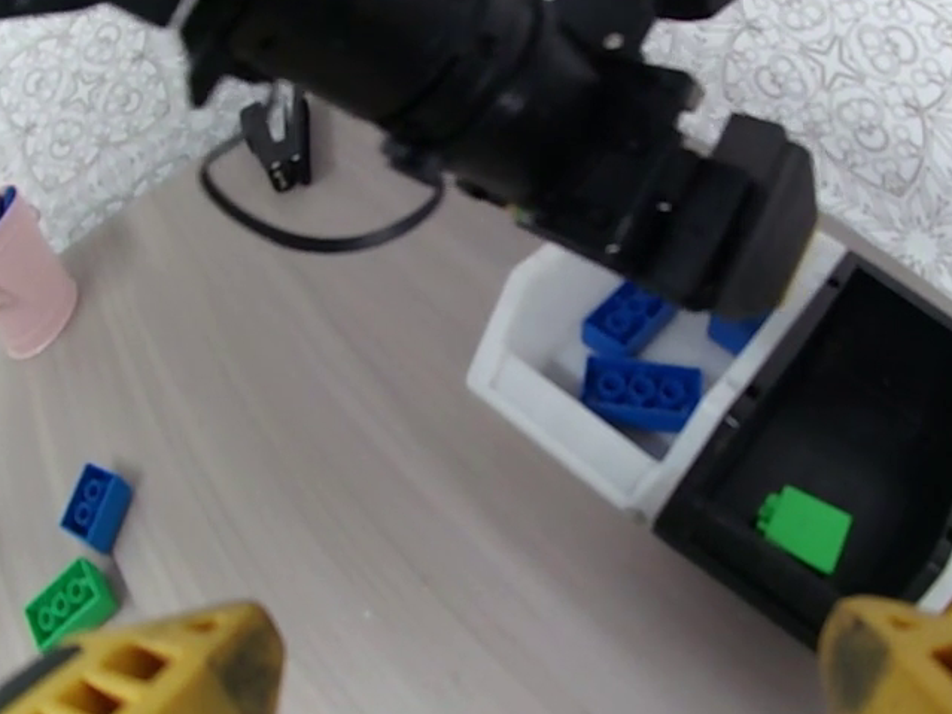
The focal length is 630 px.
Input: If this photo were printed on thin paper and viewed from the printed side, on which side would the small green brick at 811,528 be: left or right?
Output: Right.
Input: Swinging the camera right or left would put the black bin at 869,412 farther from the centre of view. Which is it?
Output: Left.
